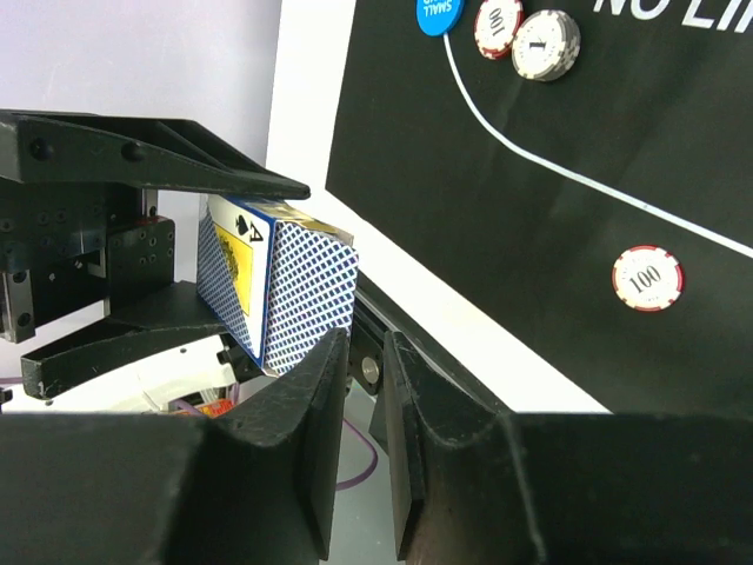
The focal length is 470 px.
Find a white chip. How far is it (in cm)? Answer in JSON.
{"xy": [647, 273], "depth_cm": 27.4}
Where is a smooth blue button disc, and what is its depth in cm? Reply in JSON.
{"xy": [438, 17], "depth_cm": 37.2}
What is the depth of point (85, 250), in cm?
20.7
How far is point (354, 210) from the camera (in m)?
0.515
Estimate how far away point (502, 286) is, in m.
0.366
